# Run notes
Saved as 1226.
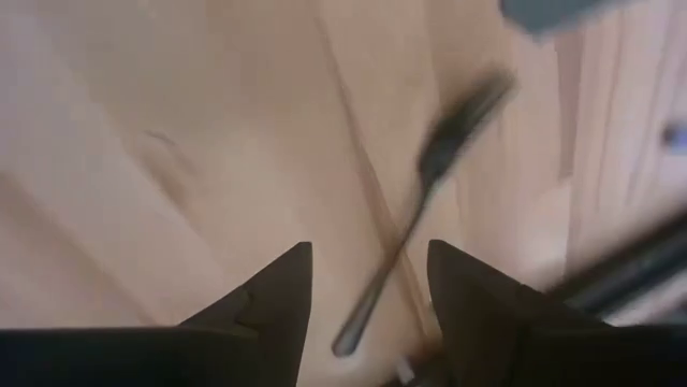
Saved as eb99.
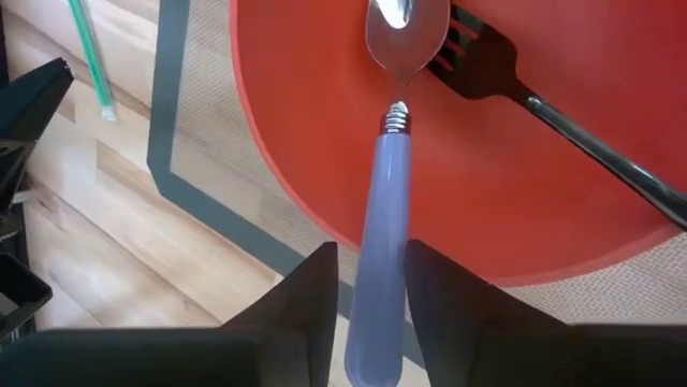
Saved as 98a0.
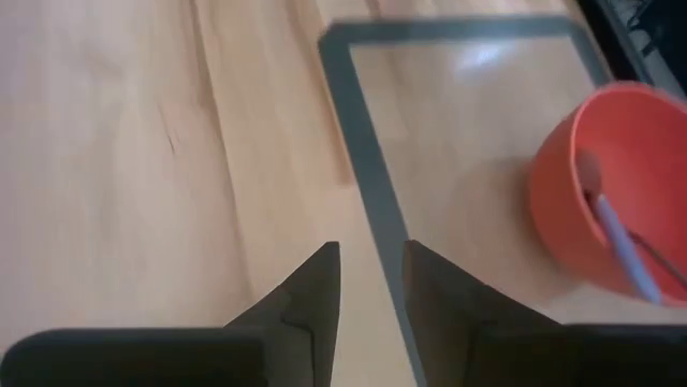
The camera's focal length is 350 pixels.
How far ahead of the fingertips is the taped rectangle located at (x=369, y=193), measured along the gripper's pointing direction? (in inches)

Roughly 5.1 in

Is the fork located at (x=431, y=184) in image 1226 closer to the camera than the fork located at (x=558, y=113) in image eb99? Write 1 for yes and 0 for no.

0

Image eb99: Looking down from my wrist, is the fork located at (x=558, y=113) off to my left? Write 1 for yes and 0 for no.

0

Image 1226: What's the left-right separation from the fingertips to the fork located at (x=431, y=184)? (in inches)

1.6 in right

